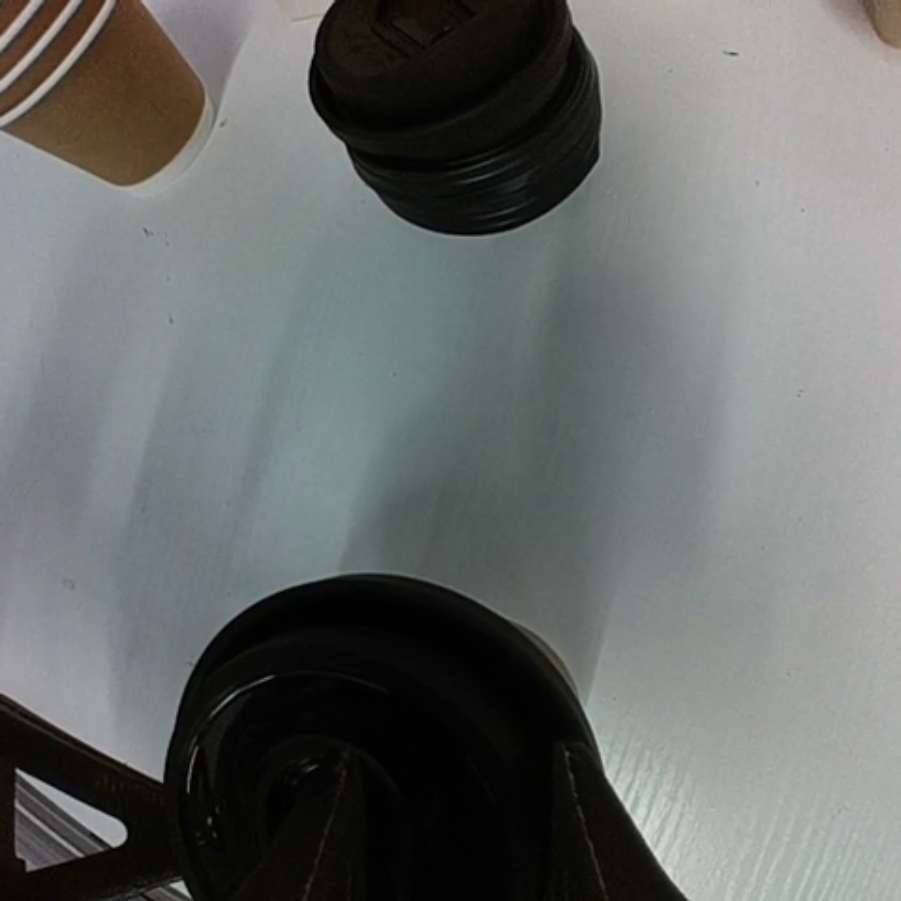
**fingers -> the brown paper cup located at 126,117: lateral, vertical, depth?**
13.4 cm to the left / 11.5 cm up / 19.6 cm forward

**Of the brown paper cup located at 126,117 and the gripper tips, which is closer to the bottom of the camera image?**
the gripper tips

